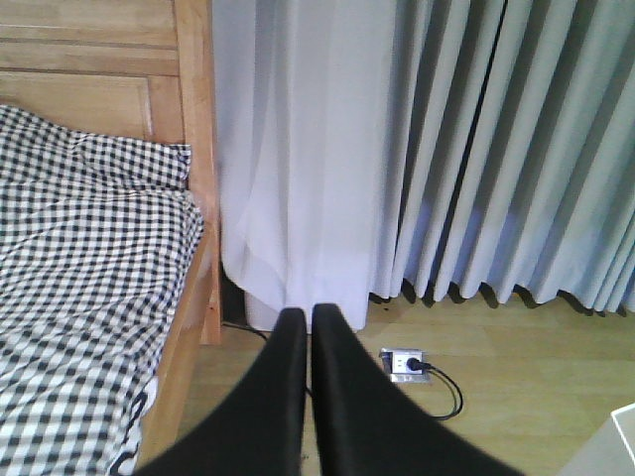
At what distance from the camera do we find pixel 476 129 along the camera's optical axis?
1.276 metres

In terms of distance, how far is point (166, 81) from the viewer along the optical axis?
1023 mm

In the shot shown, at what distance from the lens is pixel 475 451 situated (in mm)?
63

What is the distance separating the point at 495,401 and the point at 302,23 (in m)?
1.044

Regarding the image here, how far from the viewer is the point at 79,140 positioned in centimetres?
103.9

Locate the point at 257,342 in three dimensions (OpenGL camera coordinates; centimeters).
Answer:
(-14.0, -35.5, -140.2)

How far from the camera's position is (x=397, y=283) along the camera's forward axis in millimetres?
1530

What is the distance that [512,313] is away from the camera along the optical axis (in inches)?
62.46

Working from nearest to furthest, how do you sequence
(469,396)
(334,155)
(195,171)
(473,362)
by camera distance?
(195,171), (334,155), (469,396), (473,362)

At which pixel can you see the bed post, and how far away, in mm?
(194, 149), 1089 mm

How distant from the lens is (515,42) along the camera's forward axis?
46.43 inches

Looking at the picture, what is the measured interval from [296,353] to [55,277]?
31.17 inches

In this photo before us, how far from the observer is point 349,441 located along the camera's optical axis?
6.6cm

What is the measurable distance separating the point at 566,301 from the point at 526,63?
84.1cm

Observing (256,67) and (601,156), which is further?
(601,156)

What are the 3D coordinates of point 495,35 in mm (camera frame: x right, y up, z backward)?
(449, 436, -1178)

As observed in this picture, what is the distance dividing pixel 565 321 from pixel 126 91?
4.712 ft

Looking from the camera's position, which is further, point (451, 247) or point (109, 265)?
point (451, 247)
